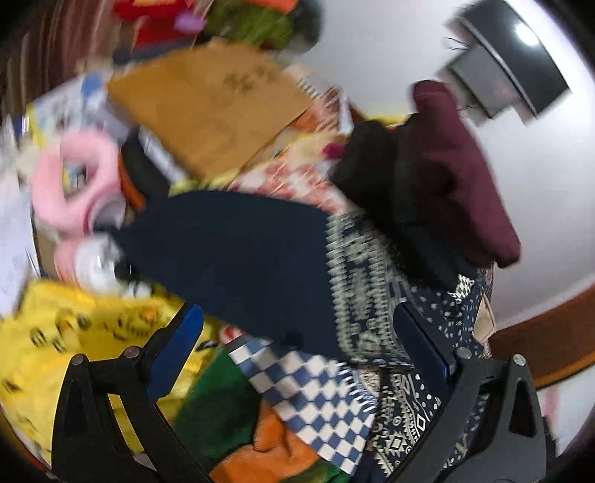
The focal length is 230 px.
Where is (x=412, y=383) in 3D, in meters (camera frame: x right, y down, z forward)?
(0.134, 0.168, 0.204)

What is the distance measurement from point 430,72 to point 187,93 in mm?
1319

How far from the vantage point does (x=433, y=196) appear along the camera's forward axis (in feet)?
0.659

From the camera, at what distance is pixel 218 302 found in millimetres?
174

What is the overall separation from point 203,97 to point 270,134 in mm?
156

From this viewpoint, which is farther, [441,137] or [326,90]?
[326,90]

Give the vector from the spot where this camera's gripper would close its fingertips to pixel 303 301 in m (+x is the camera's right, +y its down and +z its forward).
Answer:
(0.005, 0.017, 0.057)

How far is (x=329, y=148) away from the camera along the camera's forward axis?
1.499 feet

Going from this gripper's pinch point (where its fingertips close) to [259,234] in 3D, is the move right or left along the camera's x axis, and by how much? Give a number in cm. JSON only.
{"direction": "left", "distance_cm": 3.6}

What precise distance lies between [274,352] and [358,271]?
113 mm

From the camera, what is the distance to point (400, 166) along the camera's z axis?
0.258m

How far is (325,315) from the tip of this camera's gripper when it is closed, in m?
0.069

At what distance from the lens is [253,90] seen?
0.439 metres

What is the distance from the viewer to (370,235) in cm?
25.4

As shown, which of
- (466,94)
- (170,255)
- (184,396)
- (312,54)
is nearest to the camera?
(184,396)

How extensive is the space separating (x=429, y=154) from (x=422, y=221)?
86 millimetres

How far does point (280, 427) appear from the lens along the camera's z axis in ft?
0.455

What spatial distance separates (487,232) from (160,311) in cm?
34.8

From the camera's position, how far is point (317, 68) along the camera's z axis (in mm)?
1190

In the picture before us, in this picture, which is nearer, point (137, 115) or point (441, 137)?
point (441, 137)

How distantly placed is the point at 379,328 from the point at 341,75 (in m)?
1.493

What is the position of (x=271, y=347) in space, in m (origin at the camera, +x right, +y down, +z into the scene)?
(-0.021, 0.086, 0.167)

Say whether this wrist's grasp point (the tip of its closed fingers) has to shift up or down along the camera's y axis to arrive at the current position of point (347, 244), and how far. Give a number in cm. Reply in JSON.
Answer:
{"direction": "up", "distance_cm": 3.0}

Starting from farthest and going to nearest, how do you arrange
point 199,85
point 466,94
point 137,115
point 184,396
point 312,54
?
1. point 312,54
2. point 466,94
3. point 199,85
4. point 137,115
5. point 184,396

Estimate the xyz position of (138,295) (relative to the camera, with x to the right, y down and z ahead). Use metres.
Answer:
(-0.159, 0.056, 0.182)

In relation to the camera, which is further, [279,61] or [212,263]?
[279,61]

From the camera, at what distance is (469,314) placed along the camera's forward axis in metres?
0.346
